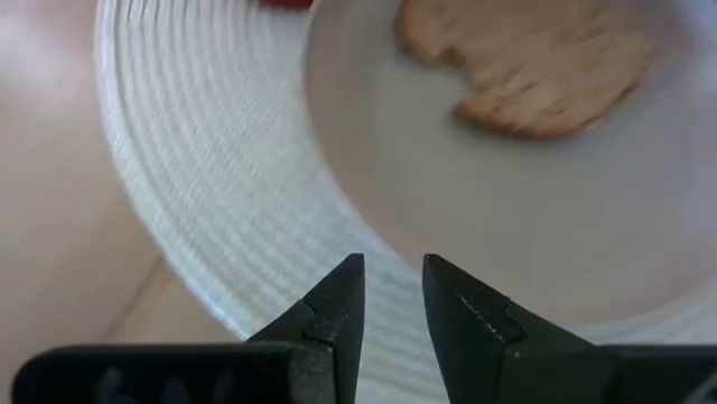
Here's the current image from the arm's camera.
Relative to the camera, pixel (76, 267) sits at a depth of 12.8 cm.
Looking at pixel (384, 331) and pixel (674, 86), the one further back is pixel (674, 86).
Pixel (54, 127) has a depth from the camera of 14.0 cm.
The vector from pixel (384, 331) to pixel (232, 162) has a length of 8.1 cm.
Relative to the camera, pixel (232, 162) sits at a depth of 13.3 cm.
